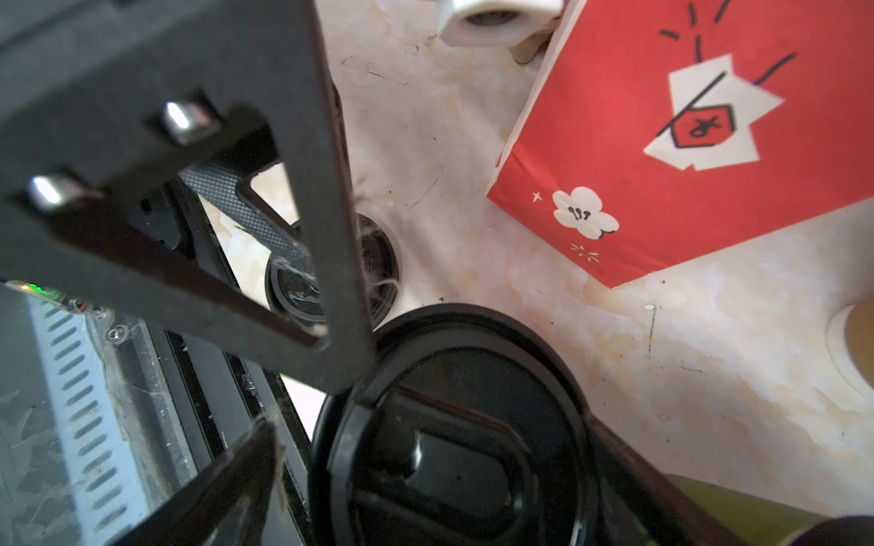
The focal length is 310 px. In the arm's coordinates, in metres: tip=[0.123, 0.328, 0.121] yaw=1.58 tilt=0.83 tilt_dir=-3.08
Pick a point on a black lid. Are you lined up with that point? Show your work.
Black lid: at (450, 450)
Where the gripper would land, going straight down: (421, 433)
Offset right in the picture ≈ 0.009 m
Offset up in the picture ≈ -0.004 m
Picture right, in the arm's axes = (cos(yaw), sin(yaw)) = (cos(1.58), sin(1.58)) = (-0.009, 1.000)
Picture up, in the arm's axes = (-sin(yaw), cos(yaw)) = (-1.000, -0.009)
Move = offset right × picture right + offset up × picture up = 0.009 × (-0.009, 1.000) + (-0.004) × (-1.000, -0.009) = (0.004, 0.009) m
New position = tip + move = (0.123, 0.328) + (0.004, 0.009) = (0.127, 0.337) m
Length of the move = √(0.004² + 0.009²) = 0.010 m
Lined up (within 0.02 m)? 0.010 < 0.02, so yes
